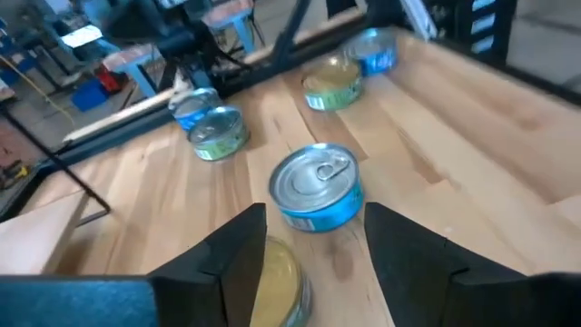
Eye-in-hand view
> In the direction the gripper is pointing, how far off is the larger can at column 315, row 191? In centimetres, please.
Around 13.8 cm.
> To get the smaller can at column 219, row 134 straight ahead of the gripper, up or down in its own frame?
Down.
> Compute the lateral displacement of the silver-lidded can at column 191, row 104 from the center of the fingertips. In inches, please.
Left: 7.3 in.
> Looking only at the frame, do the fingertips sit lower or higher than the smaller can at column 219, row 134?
Lower.
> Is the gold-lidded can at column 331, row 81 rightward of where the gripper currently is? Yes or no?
Yes.
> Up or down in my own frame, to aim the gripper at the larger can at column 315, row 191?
Down.
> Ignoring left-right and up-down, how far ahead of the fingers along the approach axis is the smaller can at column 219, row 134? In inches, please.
Around 11.2 in.
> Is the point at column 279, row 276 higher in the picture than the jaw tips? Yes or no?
No.
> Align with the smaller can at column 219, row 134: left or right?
Left.
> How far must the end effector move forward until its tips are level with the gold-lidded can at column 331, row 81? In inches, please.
Around 12.4 in.
